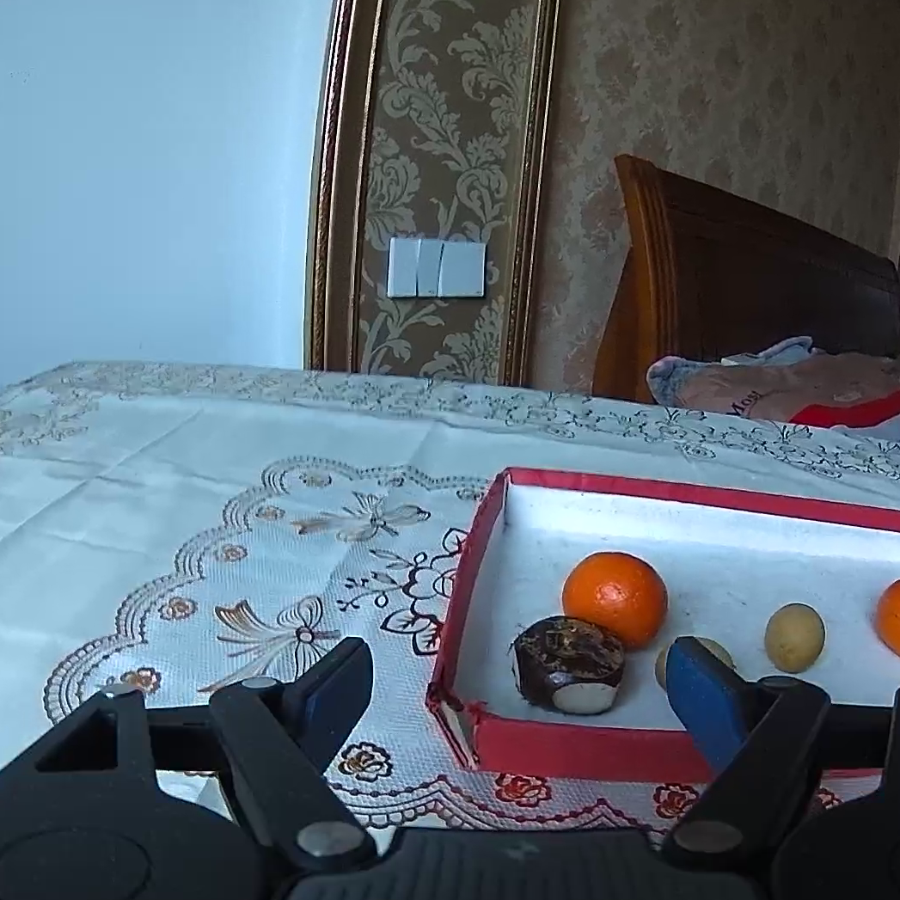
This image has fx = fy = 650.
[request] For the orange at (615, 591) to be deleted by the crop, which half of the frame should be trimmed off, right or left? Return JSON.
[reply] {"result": "right"}
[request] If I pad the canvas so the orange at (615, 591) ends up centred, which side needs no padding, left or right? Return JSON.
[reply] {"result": "left"}
